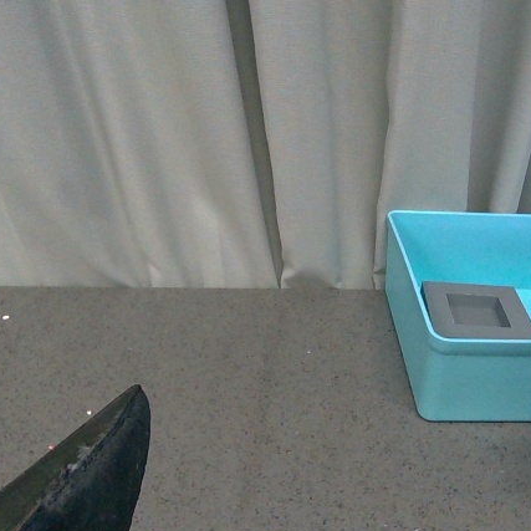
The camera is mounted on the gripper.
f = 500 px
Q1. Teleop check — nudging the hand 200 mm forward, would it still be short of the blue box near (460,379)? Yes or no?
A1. Yes.

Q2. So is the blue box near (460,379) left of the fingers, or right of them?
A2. right

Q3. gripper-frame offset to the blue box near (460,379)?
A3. Right: 119 mm, down: 190 mm, forward: 243 mm.

